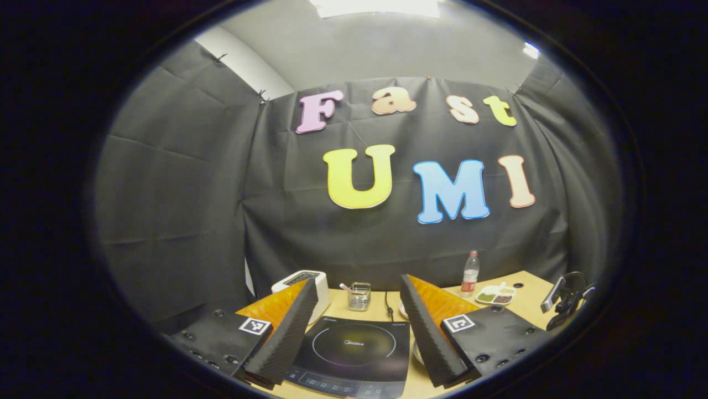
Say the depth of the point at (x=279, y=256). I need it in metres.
About 0.850m
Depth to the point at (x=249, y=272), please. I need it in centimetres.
About 83.4cm
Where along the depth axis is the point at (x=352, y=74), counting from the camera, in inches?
About 76.8in
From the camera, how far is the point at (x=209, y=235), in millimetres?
About 627mm
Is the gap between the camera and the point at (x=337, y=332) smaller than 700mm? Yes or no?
Yes
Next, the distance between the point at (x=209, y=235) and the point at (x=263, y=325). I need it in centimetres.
About 86.6cm
